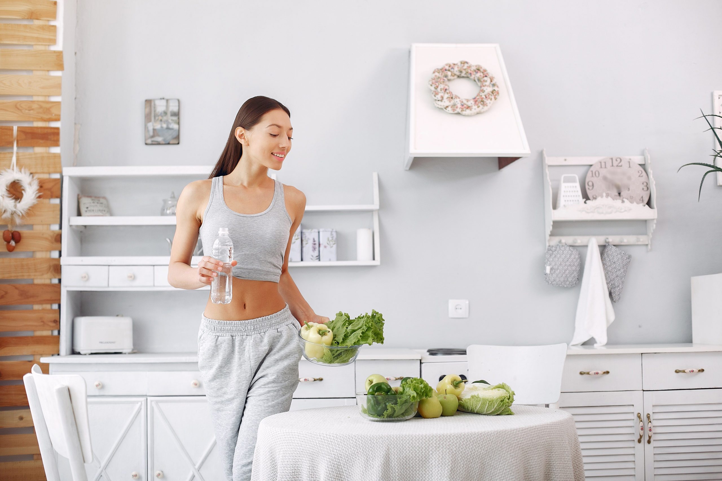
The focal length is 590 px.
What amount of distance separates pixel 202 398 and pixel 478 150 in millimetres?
1798

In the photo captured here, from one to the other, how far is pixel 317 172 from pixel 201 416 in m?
1.43

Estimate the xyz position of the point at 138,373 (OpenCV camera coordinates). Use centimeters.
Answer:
(-107, 64, 282)

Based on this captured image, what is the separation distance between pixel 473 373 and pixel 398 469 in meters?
1.29

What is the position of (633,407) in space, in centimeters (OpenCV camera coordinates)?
(134, 82, 287)

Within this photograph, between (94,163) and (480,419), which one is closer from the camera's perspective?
(480,419)

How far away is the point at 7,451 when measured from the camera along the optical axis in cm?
298

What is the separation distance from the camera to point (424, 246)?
10.9 feet

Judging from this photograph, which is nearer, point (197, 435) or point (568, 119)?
point (197, 435)

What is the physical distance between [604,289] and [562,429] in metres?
2.01

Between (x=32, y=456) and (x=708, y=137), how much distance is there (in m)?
4.13

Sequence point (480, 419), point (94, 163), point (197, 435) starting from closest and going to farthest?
point (480, 419)
point (197, 435)
point (94, 163)

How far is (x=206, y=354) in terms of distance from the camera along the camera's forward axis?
1737mm

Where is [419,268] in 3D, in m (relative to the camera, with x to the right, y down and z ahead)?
(0.33, 0.16, 3.31)

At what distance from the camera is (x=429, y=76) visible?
311 cm

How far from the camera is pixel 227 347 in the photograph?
1.73 m

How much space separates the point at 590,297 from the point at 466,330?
0.69 metres

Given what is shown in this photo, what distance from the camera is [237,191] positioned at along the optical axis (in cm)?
186

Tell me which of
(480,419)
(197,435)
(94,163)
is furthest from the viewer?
(94,163)

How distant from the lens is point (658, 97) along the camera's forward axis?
3438 mm

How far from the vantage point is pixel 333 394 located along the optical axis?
279 centimetres

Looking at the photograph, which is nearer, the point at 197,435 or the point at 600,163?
the point at 197,435

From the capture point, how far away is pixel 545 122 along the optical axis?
3400mm
